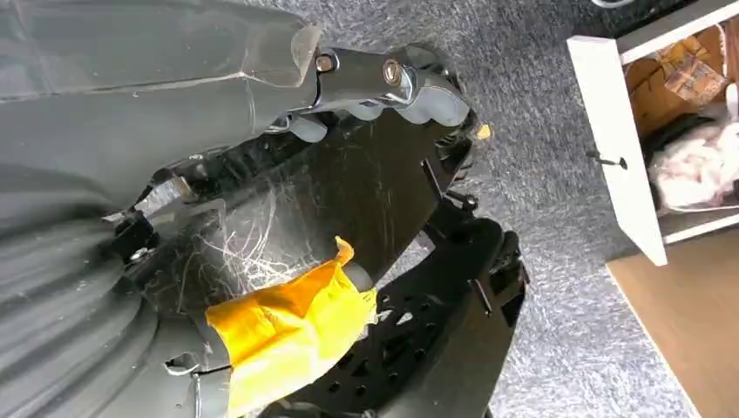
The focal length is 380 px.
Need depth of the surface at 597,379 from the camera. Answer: About 942 mm
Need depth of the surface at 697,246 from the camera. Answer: About 699 mm
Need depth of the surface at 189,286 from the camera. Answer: About 171 mm
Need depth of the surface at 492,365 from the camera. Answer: About 331 mm
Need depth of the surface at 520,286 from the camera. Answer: About 368 mm
